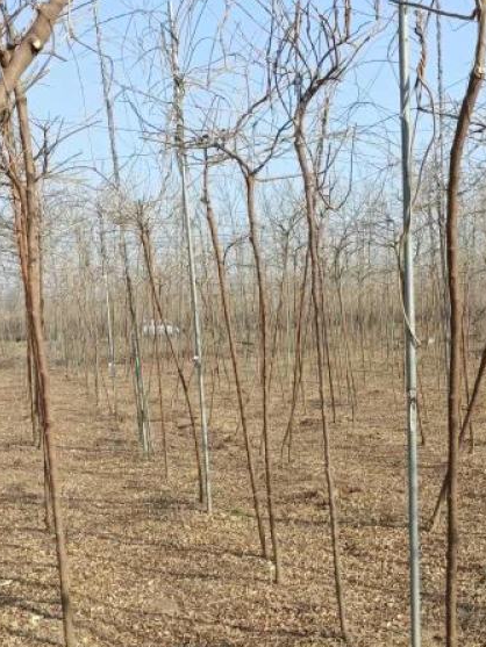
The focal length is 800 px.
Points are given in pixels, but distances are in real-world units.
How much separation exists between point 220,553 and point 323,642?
1.66 meters

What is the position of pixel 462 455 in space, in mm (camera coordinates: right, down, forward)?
(2038, 1227, 7233)

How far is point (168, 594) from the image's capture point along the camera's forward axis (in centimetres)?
451

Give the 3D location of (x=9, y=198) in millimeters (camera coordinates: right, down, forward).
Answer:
(-900, -477, 3331)

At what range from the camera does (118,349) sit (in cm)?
2428

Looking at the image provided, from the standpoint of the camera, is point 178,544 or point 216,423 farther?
point 216,423

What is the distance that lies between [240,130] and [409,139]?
5.16ft

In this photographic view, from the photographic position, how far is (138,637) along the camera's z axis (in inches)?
154

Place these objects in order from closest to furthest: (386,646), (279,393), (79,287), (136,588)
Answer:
(386,646) < (136,588) < (279,393) < (79,287)

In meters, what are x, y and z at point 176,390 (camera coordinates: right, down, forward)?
(-1.20, 1.24, 14.76)

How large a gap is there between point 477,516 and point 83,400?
10.4 m

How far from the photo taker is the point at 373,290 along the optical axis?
19833 mm

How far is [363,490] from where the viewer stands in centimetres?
658

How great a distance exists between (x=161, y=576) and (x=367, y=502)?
203cm

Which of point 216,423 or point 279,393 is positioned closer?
point 216,423

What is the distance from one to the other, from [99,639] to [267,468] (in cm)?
126

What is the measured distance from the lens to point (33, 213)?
3.07 meters

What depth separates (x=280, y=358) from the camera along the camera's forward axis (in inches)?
797

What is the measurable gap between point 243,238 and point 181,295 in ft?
35.4

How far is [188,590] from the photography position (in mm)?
4553

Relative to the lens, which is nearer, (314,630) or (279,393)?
(314,630)

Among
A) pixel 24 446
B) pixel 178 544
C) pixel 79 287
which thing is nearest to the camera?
pixel 178 544

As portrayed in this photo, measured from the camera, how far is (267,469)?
4.49 meters
